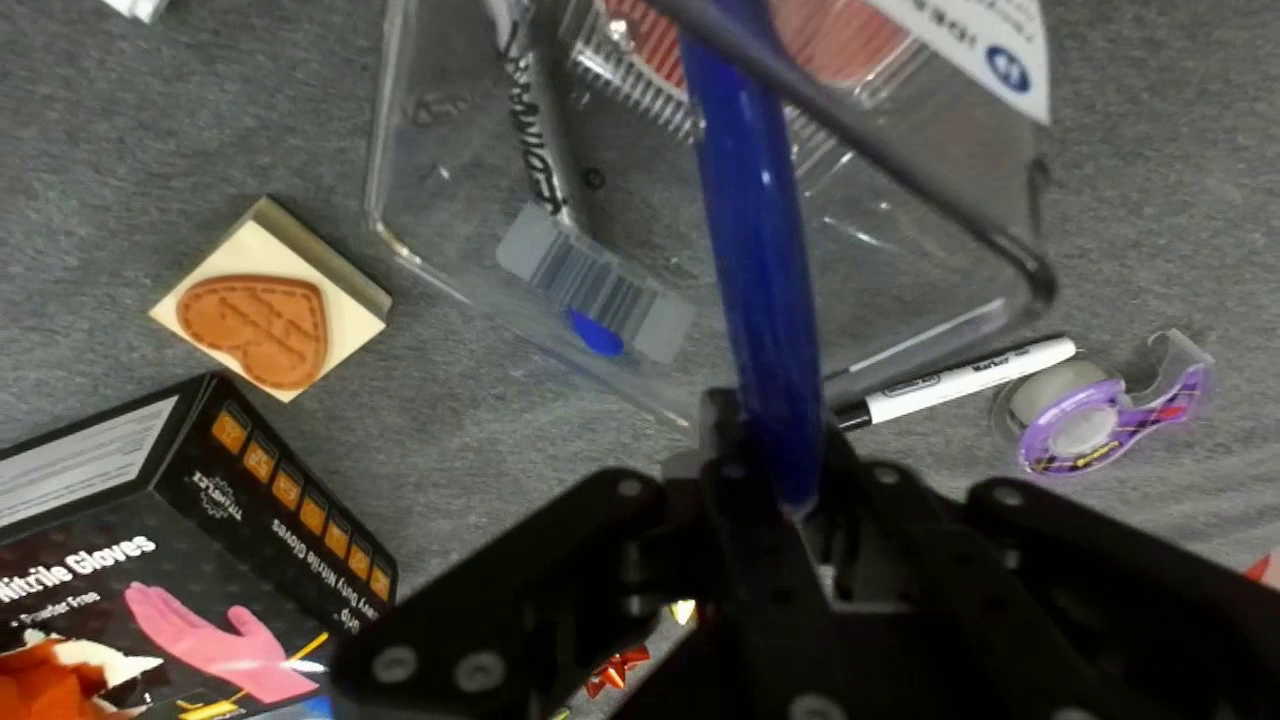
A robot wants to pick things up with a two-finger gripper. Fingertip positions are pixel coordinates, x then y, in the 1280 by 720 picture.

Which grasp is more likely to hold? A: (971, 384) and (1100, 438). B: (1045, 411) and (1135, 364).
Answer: A

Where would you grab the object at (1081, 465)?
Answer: [[992, 437], [1194, 335]]

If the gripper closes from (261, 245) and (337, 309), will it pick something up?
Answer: No

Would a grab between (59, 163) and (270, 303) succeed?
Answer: No

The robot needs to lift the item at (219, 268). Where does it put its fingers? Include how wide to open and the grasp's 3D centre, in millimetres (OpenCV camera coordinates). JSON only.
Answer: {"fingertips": [[163, 219], [371, 366]], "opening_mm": 78, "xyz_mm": [-121, -21, 244]}

